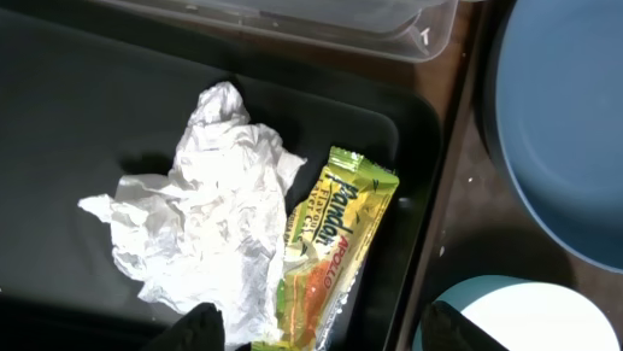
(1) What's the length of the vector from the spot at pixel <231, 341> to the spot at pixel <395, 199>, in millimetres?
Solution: About 126 mm apart.
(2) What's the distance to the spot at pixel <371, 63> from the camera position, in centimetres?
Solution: Its depth is about 23.0 cm.
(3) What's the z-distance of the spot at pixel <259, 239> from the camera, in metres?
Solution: The depth is 0.221 m.
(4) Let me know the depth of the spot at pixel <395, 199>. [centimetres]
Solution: 23.2 cm or so.
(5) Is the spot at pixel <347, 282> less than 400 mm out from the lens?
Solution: Yep
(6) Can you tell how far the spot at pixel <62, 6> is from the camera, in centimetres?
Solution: The spot at pixel <62, 6> sits about 18.9 cm away.
